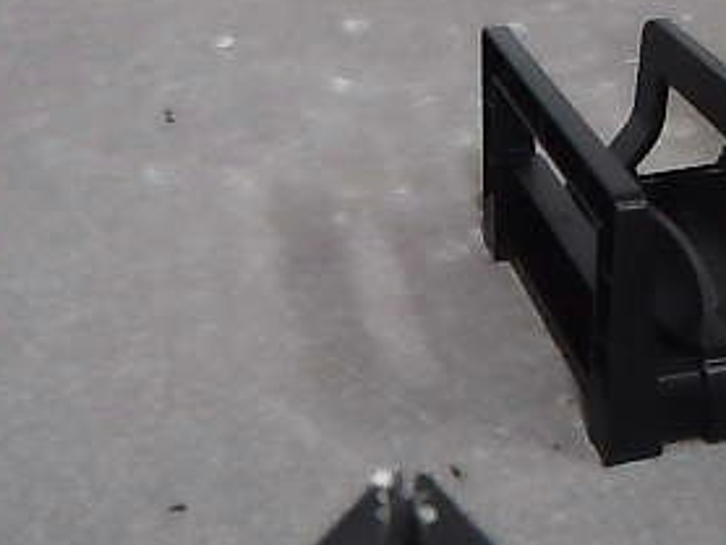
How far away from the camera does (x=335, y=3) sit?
62.1 cm

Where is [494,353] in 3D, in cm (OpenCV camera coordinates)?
(4.0, 2.5, 35.6)

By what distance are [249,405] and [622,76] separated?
0.263 meters

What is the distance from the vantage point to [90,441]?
0.334 metres

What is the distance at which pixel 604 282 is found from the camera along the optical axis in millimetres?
285

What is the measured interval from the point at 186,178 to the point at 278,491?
18.5 cm

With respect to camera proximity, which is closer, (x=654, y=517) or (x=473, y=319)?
(x=654, y=517)

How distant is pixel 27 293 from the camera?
0.402 metres

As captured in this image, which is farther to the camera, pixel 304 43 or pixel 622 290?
pixel 304 43

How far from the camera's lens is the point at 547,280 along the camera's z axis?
0.361m

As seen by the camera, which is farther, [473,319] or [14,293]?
[14,293]

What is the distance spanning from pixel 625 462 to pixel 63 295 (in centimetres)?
19.5

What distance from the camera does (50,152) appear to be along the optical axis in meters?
0.492

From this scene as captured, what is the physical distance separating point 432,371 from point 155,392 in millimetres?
82

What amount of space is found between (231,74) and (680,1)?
229 millimetres

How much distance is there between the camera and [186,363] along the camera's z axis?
1.185ft

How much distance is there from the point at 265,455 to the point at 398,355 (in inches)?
2.23

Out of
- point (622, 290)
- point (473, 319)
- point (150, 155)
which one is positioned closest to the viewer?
point (622, 290)

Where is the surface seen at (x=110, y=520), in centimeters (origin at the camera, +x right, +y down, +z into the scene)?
(-6.4, 6.4, 30.7)

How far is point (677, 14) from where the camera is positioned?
1.902 ft

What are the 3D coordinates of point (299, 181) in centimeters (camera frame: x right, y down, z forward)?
(-2.5, -3.5, 45.8)

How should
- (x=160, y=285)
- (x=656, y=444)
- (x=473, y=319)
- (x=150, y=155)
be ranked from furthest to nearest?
(x=150, y=155), (x=160, y=285), (x=473, y=319), (x=656, y=444)

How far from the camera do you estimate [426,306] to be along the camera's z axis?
0.379 meters
